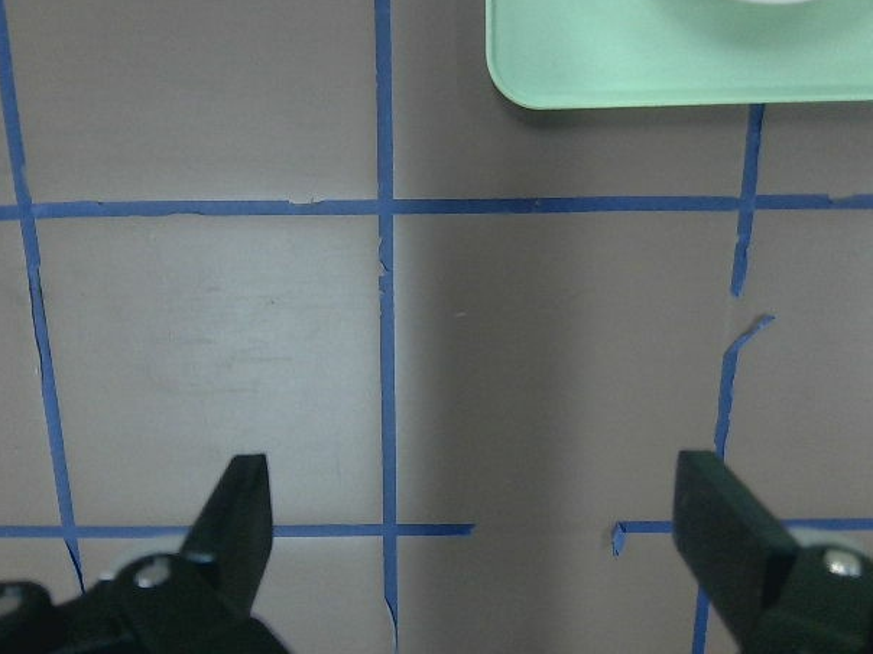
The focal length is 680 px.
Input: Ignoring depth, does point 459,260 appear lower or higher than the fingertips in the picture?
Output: Higher
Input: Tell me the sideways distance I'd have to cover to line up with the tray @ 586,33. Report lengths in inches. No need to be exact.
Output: Right 3 in
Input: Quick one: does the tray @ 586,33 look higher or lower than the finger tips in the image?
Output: Higher
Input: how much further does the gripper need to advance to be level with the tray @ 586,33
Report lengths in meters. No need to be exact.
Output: Roughly 0.30 m
